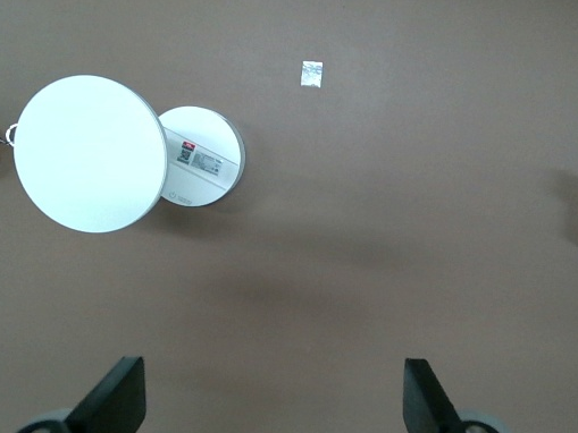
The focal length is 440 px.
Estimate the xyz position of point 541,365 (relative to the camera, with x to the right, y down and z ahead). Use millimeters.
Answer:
(332, 197, 572)

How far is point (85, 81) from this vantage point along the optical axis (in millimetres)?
317

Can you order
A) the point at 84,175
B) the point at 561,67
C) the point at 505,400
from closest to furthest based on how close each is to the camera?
the point at 84,175 < the point at 561,67 < the point at 505,400

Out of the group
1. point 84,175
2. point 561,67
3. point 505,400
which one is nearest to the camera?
point 84,175

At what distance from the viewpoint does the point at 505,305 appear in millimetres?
560

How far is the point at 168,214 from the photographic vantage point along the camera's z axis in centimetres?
56.0

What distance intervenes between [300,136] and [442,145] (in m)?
0.175

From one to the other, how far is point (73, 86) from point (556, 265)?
1.875ft

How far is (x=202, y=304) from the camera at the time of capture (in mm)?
576

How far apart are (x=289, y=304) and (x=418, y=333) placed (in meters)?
0.173

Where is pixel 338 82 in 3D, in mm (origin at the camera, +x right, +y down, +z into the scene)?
(60, -163, 525)

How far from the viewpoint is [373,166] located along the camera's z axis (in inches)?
21.23

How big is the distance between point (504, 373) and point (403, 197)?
0.273 meters

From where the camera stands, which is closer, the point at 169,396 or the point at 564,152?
the point at 564,152

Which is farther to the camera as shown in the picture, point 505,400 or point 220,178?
point 505,400

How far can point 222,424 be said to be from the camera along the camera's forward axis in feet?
1.975

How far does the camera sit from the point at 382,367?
580mm

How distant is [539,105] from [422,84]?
146mm

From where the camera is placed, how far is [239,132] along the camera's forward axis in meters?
0.540

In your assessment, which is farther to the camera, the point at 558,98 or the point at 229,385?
the point at 229,385

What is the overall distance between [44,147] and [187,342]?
34.0cm

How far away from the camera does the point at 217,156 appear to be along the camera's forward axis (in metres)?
0.517

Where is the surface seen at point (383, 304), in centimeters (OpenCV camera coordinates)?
(12.2, 11.3, 56.7)
